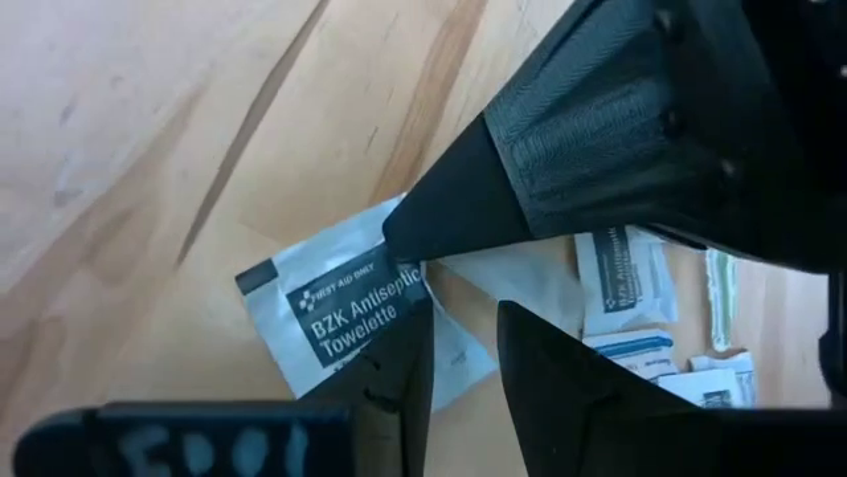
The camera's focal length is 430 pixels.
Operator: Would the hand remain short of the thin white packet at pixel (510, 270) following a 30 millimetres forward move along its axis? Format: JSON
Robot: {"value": true}
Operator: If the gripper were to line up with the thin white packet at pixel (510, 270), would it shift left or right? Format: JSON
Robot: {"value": "right"}
